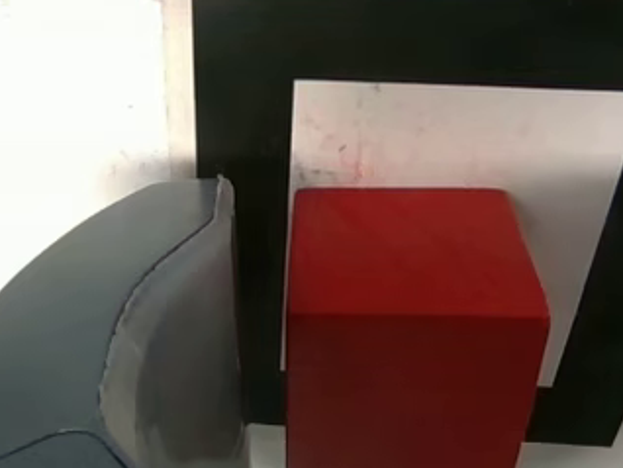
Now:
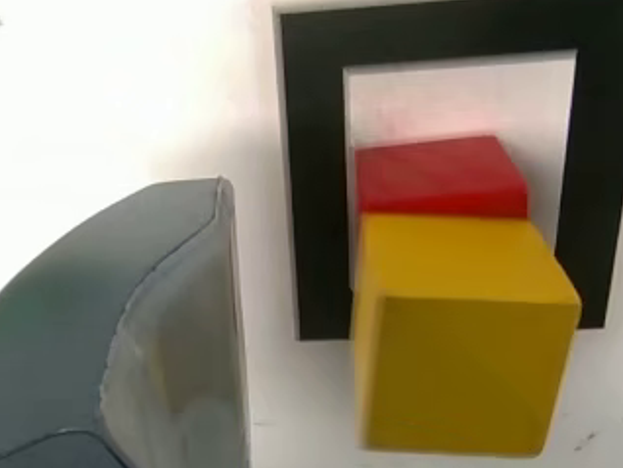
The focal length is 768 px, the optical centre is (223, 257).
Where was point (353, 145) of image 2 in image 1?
[297, 184]
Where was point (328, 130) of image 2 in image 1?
[260, 159]
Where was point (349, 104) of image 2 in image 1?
[298, 131]
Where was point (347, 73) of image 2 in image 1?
[299, 88]
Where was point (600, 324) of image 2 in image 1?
[608, 442]
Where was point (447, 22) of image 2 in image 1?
[459, 17]
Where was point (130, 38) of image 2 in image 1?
out of view
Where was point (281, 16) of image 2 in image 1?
out of view
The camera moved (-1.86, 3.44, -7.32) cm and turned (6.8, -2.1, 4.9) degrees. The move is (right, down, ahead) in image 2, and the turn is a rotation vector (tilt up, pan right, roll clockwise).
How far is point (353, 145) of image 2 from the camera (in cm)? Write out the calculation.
Same point in image 1: (297, 184)
Lens distortion: small
Without the rotation = (297, 184) rotated by (-6.8, 2.1, -4.9) degrees = (322, 268)
Parallax in y = 268 - 145 = 123 px
Pixels from centre = 268 - 257 = 11 px
Depth = (focal length × move down - pixels from centre × move ahead) / parallax = (768 × 3.44 - 11 × (-7.32)) / 123 = (2641.92 - (-80.52)) / 123 = 2722.44 / 123 = 22.1 cm
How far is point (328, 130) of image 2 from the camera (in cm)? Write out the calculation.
Same point in image 1: (260, 159)
Lens distortion: small
Without the rotation = (260, 159) rotated by (-6.8, 2.1, -4.9) degrees = (283, 246)
Parallax in y = 246 - 130 = 116 px
Pixels from centre = 246 - 257 = -11 px
Depth = (focal length × move down - pixels from centre × move ahead) / parallax = (768 × 3.44 - (-11) × (-7.32)) / 116 = (2641.92 - 80.52) / 116 = 2561.4 / 116 = 22.1 cm
